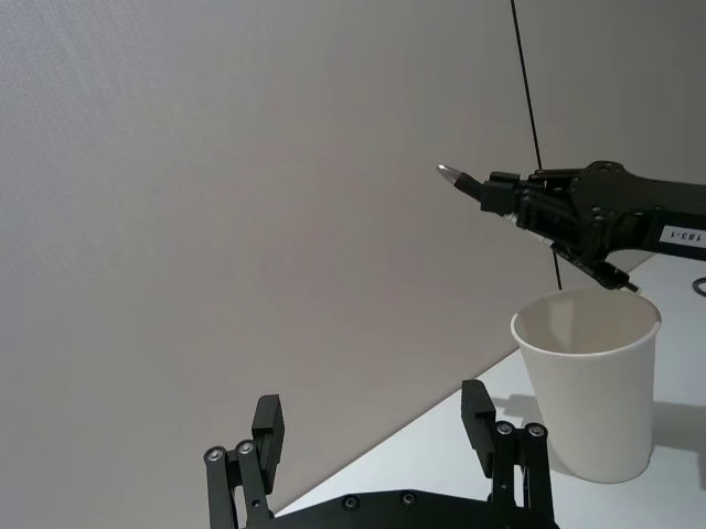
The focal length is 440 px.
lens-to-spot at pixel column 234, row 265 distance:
12.5 inches
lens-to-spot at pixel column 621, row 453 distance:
11.0 inches
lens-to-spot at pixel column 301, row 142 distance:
13.0 inches
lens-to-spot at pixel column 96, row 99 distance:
10.5 inches
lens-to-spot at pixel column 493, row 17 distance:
15.9 inches
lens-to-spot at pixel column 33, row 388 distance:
10.5 inches
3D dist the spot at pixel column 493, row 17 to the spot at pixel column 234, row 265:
13.0 inches
